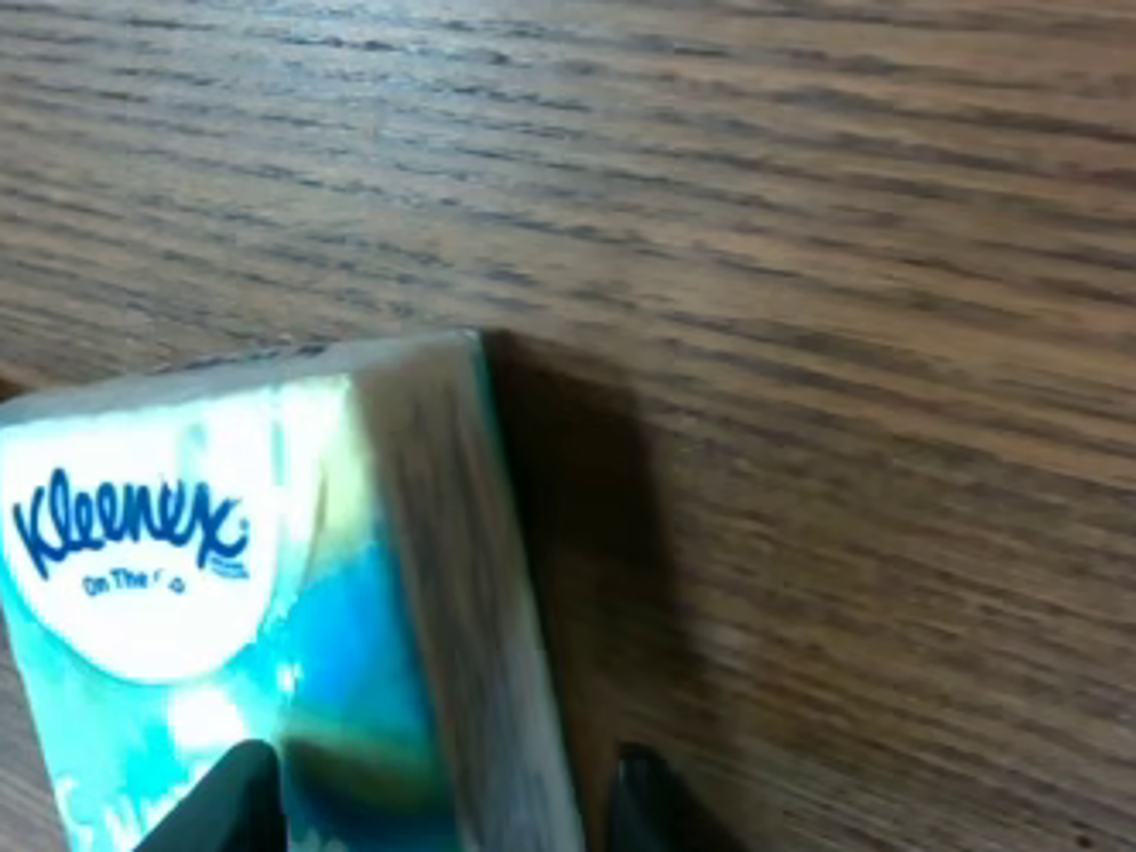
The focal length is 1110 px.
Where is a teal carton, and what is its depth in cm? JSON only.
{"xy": [244, 521], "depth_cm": 9.2}
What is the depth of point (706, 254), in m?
0.095
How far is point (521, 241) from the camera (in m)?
0.103
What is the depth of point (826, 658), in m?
0.099
